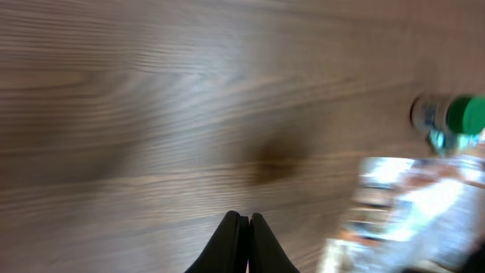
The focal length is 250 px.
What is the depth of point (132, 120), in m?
0.288
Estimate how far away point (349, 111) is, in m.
0.399
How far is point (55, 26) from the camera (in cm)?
24.8
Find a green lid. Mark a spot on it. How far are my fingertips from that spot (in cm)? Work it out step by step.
Where the fingertips would meet: pixel (240, 224), depth ≈ 9.5 cm
Green lid: pixel (465, 118), depth ≈ 37.5 cm
Forward = object depth - fingertip depth = 37.5 - 9.5 = 28.0 cm
Right of the fingertips ≈ 34.4 cm
Down from the fingertips ≈ -6.2 cm
Straight-line distance = sqrt(forward^2 + right^2 + down^2) = sqrt(28.0^2 + 34.4^2 + (-6.2)^2) = 44.8 cm
